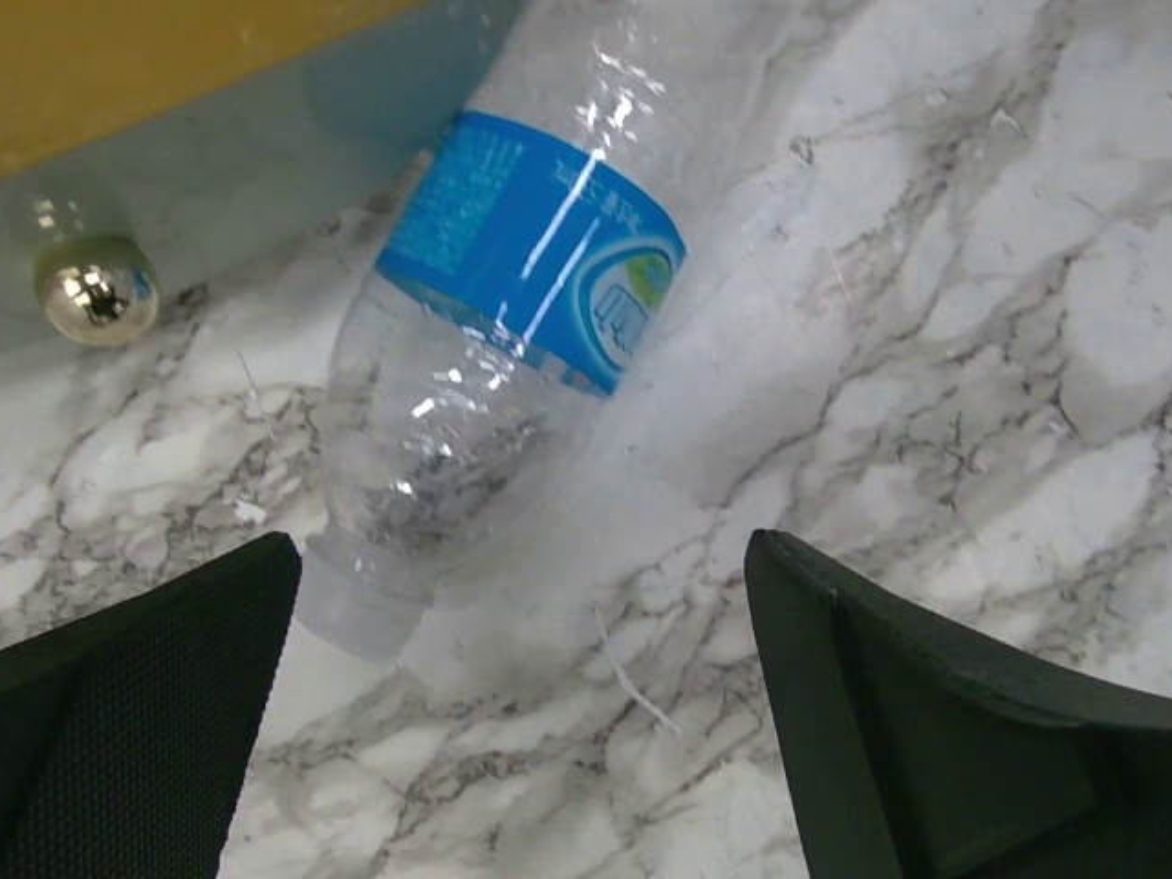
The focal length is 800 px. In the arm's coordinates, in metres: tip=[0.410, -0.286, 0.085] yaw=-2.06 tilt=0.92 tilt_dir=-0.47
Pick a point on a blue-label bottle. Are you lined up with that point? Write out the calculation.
Blue-label bottle: pixel (508, 312)
Going straight down, the gripper lands at: (534, 528)
Gap right in the picture ≈ -0.003 m
Gap up in the picture ≈ 0.047 m
Picture right, in the arm's axes = (cos(yaw), sin(yaw)) = (cos(-2.06), sin(-2.06)) = (-0.470, -0.883)
Picture up, in the arm's axes = (-sin(yaw), cos(yaw)) = (0.883, -0.470)
Move = gap right × picture right + gap up × picture up = -0.003 × (-0.470, -0.883) + 0.047 × (0.883, -0.470) = (0.043, -0.019) m
New position = tip + move = (0.410, -0.286) + (0.043, -0.019) = (0.453, -0.305) m
Distance to move = √(0.043² + (-0.019)²) = 0.047 m
Lined up (within 0.02 m)? 0.047 ≥ 0.02, so no
